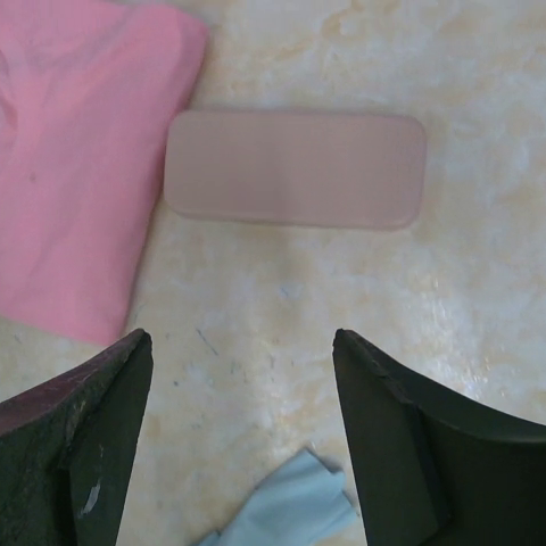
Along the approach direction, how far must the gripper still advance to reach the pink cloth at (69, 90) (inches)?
~8.5 inches
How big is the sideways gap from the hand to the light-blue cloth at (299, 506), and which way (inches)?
1.3 inches to the right
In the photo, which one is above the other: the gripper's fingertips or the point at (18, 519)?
the gripper's fingertips
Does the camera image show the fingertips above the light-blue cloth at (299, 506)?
yes
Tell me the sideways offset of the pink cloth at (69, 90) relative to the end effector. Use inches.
4.9 inches to the left
